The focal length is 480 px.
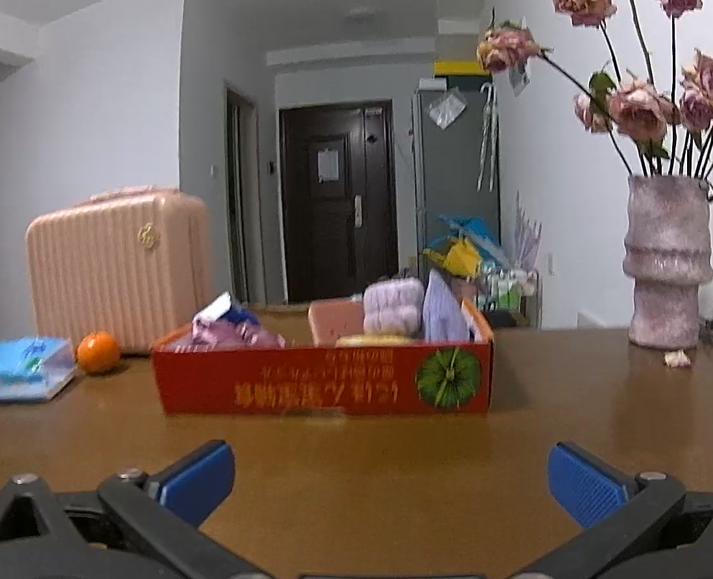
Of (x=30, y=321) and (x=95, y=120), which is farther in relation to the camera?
(x=30, y=321)

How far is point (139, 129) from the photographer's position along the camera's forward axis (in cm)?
278.1

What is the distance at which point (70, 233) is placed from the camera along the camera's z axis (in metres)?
0.644

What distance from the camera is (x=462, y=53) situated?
11.561 ft

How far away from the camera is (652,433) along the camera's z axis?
339 millimetres

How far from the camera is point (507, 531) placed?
247 millimetres

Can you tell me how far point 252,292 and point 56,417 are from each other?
3713 millimetres

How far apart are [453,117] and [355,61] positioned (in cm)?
204.7

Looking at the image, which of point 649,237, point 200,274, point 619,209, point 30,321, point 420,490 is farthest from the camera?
point 30,321

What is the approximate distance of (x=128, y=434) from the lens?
1.332 ft

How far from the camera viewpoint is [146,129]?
277.6cm

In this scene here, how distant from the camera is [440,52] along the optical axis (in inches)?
142.48

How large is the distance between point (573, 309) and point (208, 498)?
173.7 centimetres

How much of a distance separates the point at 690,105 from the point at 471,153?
2.718 metres

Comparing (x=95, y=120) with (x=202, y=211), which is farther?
(x=95, y=120)

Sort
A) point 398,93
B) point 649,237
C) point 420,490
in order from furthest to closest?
1. point 398,93
2. point 649,237
3. point 420,490

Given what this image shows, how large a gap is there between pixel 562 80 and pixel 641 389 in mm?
1525

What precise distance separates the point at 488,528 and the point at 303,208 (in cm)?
487.0

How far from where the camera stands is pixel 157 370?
0.445 m

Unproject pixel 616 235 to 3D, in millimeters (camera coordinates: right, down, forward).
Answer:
(729, -165, 1220)

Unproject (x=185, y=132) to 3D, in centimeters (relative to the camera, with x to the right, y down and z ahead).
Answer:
(-110.4, -102.1, 287.0)

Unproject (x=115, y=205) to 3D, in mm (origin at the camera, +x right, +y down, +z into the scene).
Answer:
(-350, -126, 635)
